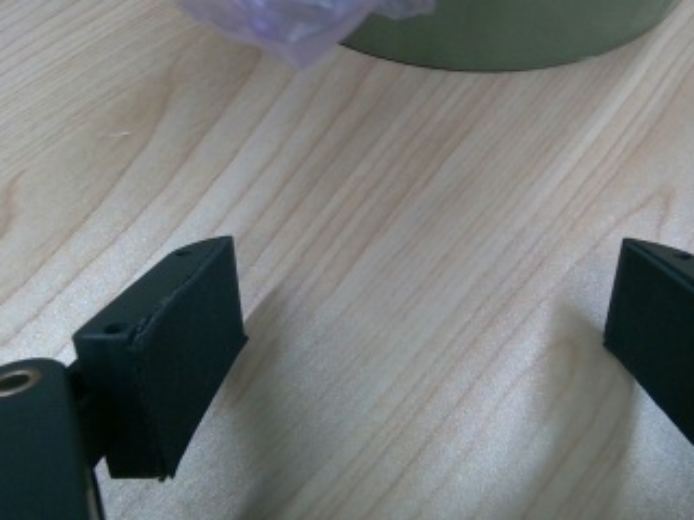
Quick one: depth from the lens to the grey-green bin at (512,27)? 11.5 centimetres or so.
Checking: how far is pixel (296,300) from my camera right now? That's 10.7 centimetres.
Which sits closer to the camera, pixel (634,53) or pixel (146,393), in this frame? The closer one is pixel (146,393).
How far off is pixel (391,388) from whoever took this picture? Close to 9.7 centimetres.
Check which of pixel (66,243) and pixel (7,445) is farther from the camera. Pixel (66,243) is further away.
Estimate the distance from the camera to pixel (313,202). Its depth is about 11.8 centimetres.
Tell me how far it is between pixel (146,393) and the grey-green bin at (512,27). Estimated: 11.5 centimetres.
